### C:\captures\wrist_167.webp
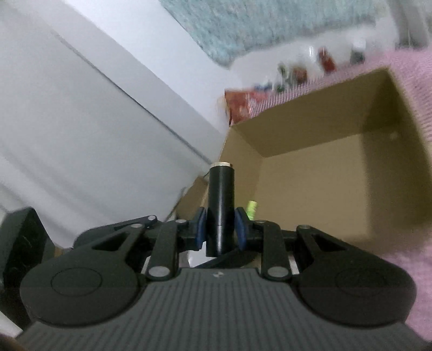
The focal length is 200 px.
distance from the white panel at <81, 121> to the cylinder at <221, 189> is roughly 46.4 in
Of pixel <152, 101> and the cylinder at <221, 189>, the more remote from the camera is pixel <152, 101>.
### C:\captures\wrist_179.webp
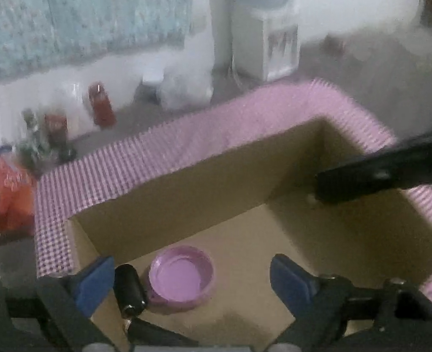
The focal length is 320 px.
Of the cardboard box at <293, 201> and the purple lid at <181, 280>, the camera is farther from the cardboard box.
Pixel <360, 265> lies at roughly 13.1 in from the camera.
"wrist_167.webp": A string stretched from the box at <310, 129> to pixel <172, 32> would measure 50.1 in.
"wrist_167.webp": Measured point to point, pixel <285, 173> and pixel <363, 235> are 7.9 in apart.
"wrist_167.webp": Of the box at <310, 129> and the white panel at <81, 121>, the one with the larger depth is the white panel.
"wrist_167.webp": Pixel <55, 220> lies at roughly 31.4 in from the camera.
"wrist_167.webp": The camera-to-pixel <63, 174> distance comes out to 34.2 in.
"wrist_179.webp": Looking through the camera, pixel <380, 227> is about 12.1 in away.
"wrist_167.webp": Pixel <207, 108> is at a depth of 47.1 in.
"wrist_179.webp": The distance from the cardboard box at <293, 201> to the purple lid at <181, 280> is 6.9 in.
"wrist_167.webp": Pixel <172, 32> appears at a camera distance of 44.9 in.
